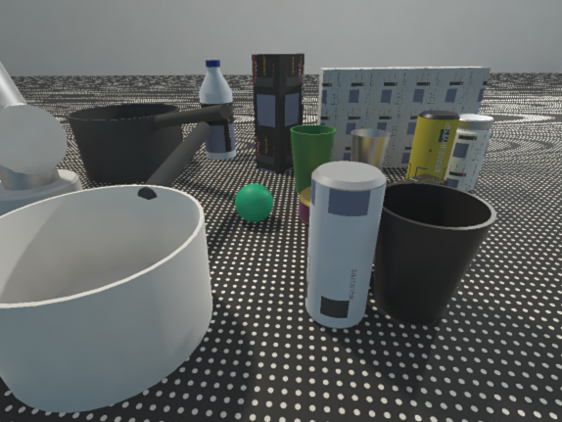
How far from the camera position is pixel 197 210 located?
26.8 cm

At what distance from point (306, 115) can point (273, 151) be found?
669 millimetres

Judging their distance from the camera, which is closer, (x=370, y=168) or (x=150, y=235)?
(x=370, y=168)

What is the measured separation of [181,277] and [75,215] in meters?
0.162

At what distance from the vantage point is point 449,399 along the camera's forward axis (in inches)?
8.35

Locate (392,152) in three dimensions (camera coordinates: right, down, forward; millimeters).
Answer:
(222, -118, 630)

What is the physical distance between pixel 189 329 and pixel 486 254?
1.111ft

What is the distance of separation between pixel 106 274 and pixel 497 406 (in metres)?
0.354

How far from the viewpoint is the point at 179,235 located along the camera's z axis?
1.036ft

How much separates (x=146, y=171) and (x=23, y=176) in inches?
7.11

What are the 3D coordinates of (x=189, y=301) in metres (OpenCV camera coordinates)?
(-0.067, 0.066, 0.225)

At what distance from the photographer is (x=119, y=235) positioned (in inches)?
12.75

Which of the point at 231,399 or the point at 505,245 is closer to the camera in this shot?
the point at 231,399

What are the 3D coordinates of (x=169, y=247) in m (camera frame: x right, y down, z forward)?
(-0.119, 0.039, 0.330)

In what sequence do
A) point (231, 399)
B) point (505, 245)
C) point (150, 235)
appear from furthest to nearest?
point (505, 245), point (150, 235), point (231, 399)

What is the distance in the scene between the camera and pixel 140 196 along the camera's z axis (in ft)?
1.014

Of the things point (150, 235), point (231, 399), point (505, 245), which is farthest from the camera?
point (505, 245)

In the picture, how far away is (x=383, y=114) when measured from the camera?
0.597 m

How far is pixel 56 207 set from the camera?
282 millimetres

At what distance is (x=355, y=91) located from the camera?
57.8 cm

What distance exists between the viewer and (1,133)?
39.6 cm

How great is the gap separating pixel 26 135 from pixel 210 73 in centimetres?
34.7

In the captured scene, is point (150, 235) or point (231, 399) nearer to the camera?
point (231, 399)
